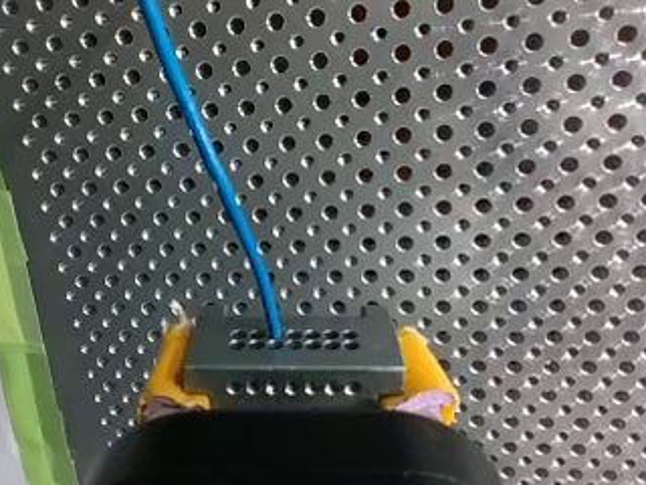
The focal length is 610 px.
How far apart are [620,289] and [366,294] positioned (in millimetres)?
135

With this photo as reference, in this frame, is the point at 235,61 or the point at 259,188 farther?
the point at 259,188

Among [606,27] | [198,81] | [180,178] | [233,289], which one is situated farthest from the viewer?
[233,289]

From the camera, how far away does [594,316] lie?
0.344m

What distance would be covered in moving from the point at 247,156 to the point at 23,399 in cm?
24.9

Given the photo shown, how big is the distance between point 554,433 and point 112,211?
29.8 cm

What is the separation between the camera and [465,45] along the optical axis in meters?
0.297

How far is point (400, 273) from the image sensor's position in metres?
0.352

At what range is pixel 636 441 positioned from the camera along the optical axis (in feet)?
1.229

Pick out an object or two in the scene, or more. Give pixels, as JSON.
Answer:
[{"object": "blue cable", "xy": [208, 152]}]

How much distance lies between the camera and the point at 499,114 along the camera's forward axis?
1.010ft

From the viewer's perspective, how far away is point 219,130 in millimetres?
326

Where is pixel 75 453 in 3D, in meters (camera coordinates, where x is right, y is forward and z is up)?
(-0.182, 0.434, -0.155)

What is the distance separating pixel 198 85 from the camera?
31.7 cm

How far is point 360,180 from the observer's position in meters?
0.329

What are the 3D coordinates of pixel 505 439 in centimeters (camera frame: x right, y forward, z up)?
(11.3, 38.4, -12.3)

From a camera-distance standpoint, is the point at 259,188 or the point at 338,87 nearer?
the point at 338,87

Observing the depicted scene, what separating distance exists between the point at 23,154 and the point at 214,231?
11.9cm
